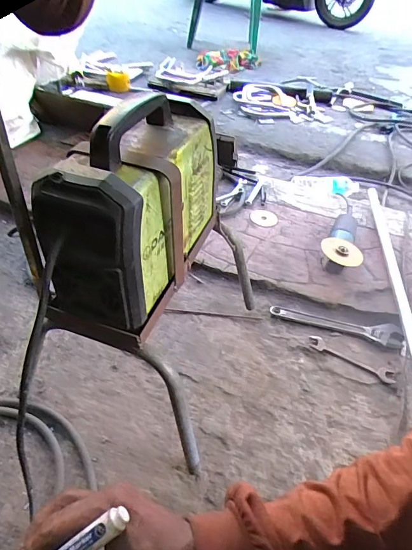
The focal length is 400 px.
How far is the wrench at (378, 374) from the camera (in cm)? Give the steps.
Opposite edges: (308, 340), (395, 380)
Real span across the line of sight ≈ 19.7 cm
Span in pixels = √((395 - 308)² + (380 - 340)²) = 96 px
Distance = focal length · real span / span in pixels = 400 · 19.7 / 96 = 82.1 cm
